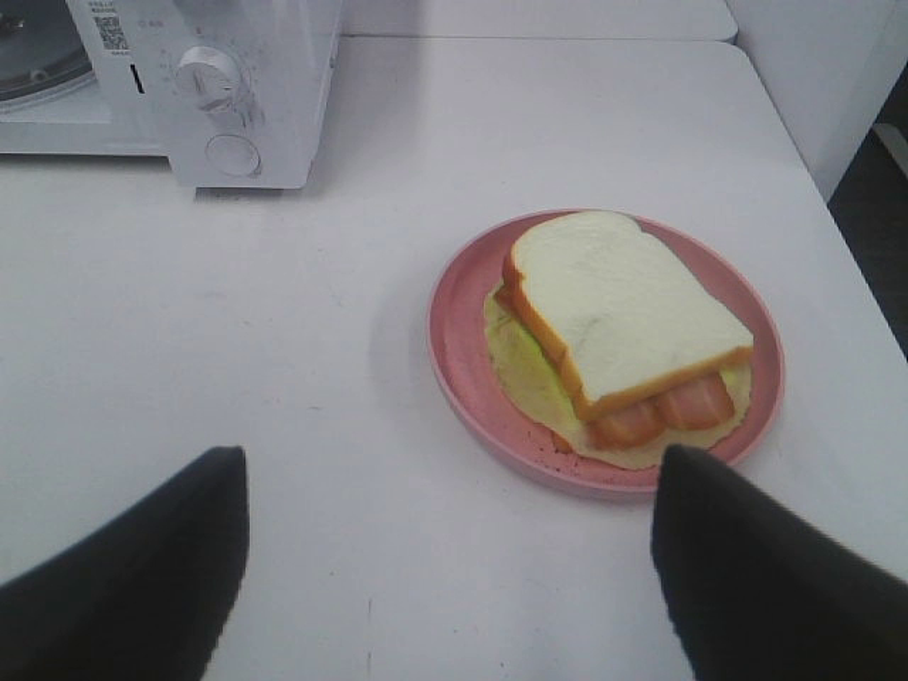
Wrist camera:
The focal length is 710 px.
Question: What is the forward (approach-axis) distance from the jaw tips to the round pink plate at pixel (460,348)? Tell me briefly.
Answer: 30.1 centimeters ahead.

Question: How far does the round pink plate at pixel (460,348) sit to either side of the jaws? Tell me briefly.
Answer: From here, 1.0 centimeters right.

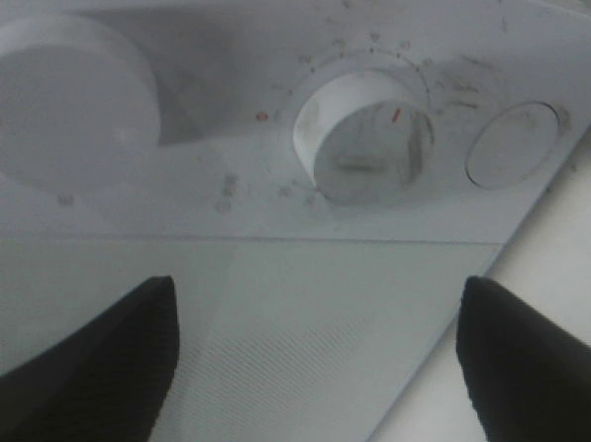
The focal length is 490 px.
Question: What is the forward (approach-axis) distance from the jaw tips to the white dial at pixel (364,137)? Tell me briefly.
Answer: 2.2 centimeters ahead.

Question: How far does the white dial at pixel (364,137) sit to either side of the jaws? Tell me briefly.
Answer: From here, 1.3 centimeters right.

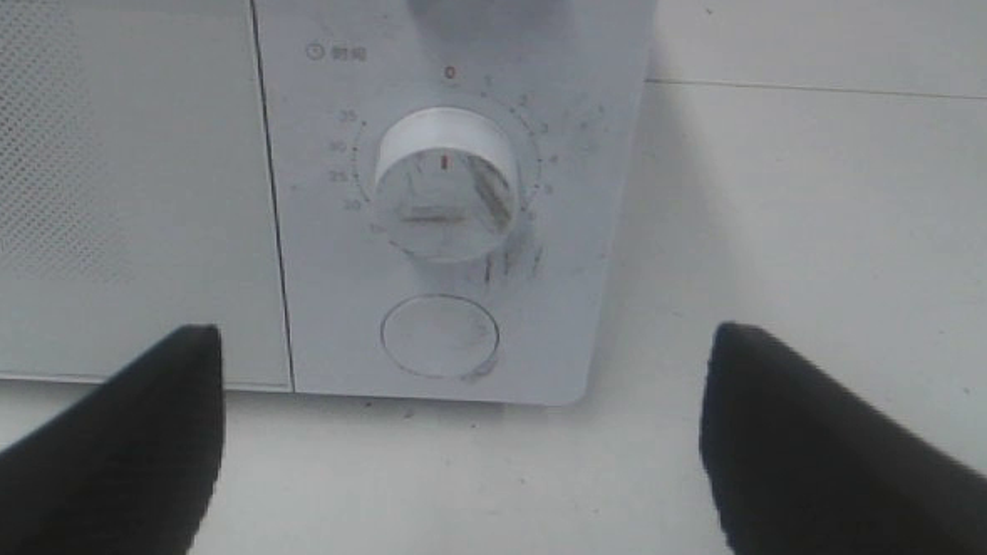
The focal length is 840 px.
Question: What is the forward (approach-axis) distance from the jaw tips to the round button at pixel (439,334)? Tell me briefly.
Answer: 11.9 centimeters ahead.

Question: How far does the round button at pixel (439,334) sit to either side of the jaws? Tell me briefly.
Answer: From here, 0.6 centimeters left.

